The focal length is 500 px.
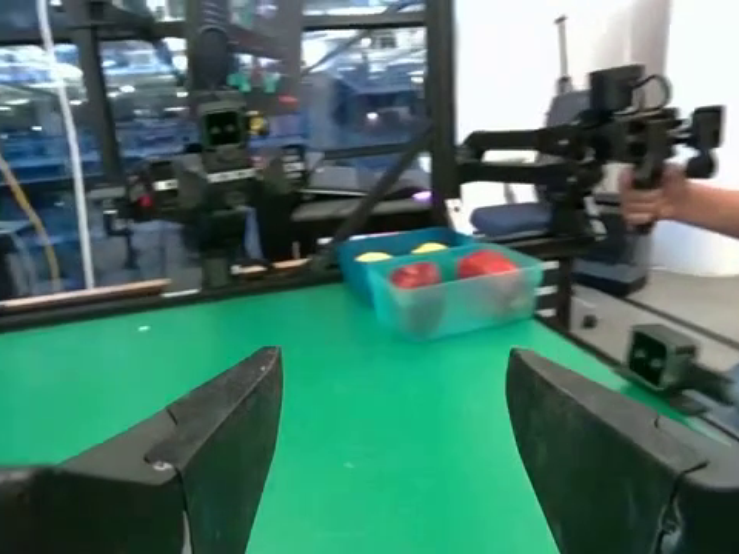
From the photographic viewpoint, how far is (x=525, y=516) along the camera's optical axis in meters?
0.321

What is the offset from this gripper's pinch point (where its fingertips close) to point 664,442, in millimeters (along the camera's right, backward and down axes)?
(33, 43, 2)

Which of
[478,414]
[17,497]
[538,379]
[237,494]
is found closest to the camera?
[17,497]

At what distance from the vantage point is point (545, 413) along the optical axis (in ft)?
0.297

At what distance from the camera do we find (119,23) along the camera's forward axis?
1.064 m

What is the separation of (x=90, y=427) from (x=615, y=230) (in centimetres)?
293.2

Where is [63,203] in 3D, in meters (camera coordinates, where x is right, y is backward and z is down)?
(-1.907, -3.029, -0.455)

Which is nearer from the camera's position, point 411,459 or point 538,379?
point 538,379

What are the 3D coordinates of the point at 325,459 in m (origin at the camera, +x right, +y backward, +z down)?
(-0.035, -0.386, 0.142)

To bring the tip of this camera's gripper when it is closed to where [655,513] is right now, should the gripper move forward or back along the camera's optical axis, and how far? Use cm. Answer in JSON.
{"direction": "back", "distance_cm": 4.5}

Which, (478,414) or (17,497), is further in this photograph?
(478,414)

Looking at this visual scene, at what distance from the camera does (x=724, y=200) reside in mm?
618

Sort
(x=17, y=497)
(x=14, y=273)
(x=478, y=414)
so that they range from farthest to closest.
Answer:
(x=14, y=273) > (x=478, y=414) > (x=17, y=497)

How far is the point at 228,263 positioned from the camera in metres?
0.753

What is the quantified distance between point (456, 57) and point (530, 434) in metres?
0.786

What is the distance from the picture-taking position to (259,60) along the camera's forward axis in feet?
4.065

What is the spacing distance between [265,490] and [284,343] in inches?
9.58

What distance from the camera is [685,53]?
9.200ft

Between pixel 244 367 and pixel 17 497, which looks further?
pixel 244 367

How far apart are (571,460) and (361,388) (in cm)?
41.0

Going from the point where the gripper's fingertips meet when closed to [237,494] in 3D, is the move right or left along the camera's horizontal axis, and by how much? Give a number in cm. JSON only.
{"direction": "left", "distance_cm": 2.6}

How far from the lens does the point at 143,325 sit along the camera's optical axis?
0.676 meters

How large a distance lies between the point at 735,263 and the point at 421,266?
3.086m

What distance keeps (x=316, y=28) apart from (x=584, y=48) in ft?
5.657

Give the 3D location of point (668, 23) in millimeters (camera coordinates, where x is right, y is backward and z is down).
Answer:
(1689, -2859, -1431)

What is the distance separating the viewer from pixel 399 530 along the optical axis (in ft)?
1.037

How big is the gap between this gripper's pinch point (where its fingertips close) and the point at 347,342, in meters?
0.478
